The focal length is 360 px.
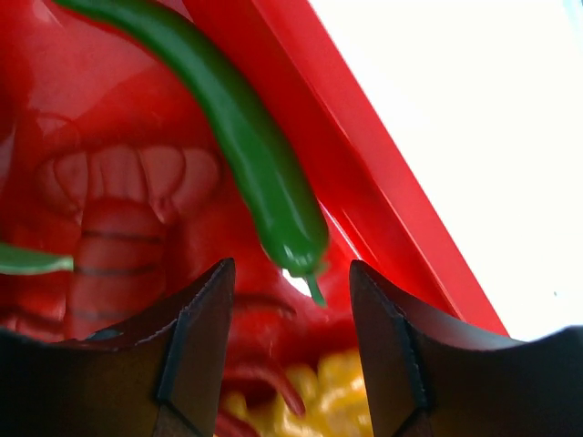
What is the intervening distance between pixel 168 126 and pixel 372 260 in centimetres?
11.8

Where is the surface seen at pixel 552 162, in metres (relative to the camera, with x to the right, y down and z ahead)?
(0.152, -0.035, 0.208)

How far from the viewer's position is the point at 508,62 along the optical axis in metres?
0.19

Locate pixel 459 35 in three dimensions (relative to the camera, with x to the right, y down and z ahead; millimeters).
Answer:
(84, -95, 181)

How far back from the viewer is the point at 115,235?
0.14 meters

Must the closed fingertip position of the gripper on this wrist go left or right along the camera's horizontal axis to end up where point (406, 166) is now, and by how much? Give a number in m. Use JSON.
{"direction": "right", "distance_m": 0.036}

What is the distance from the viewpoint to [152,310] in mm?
92

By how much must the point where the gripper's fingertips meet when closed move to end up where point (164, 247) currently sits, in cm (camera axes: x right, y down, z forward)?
(-5.5, -0.9, 0.5)

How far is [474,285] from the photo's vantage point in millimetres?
125

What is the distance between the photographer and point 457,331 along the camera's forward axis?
0.07 metres

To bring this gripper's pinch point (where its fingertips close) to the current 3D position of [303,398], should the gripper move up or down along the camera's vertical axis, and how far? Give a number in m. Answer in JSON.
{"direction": "down", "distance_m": 0.069}

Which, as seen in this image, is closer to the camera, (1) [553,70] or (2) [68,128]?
(2) [68,128]

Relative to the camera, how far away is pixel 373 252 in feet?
0.59

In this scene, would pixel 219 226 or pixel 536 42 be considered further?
pixel 536 42

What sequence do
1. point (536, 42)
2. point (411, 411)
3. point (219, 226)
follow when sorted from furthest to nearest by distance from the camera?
point (536, 42), point (219, 226), point (411, 411)

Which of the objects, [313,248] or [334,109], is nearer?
[334,109]

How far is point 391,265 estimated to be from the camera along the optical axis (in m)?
0.17

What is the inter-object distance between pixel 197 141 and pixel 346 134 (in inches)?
3.20

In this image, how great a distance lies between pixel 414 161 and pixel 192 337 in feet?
0.49

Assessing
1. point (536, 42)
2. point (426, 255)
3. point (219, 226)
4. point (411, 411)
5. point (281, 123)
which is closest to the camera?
point (411, 411)

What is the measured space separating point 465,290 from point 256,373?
11.2cm

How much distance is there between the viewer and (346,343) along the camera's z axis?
19.0 centimetres

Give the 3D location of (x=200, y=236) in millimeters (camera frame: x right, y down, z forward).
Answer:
(-43, 6, 162)

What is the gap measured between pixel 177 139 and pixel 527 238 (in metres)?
0.21

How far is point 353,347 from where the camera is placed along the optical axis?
0.19 m

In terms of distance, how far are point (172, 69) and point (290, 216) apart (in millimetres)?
75

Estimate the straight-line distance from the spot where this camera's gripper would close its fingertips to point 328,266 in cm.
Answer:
4.1
